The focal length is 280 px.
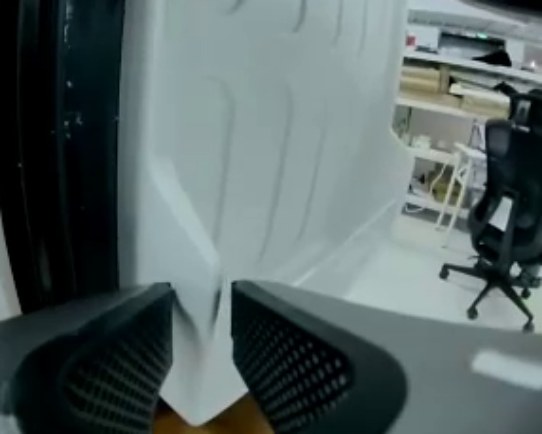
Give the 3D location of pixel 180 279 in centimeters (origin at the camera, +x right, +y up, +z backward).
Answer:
(-3.5, -2.7, -11.5)

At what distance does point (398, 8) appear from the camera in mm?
287

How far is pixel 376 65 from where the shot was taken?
281mm

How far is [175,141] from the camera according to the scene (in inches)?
5.02

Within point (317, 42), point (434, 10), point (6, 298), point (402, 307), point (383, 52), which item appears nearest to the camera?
point (6, 298)

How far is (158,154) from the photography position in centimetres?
9.8

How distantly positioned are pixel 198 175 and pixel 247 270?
0.293 ft

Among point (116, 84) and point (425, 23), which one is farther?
point (425, 23)

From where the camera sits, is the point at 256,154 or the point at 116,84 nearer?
the point at 116,84

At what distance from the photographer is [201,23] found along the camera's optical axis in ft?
0.353

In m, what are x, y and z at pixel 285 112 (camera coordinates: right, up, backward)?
(0.012, 0.069, -0.187)

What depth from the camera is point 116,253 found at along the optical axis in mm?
116

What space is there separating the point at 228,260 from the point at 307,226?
8.5cm

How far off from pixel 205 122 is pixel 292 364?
112mm

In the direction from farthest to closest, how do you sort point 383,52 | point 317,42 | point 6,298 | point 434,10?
point 434,10, point 383,52, point 317,42, point 6,298

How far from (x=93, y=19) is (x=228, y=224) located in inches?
5.68

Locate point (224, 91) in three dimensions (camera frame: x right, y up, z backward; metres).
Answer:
(-0.022, 0.064, -0.138)

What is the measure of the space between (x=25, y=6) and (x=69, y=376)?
105mm

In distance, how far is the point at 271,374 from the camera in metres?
0.092

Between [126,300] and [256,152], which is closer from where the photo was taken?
[126,300]

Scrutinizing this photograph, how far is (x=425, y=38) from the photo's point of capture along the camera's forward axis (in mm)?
2329

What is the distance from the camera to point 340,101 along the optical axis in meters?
0.232

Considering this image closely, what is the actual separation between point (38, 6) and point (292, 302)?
123 mm
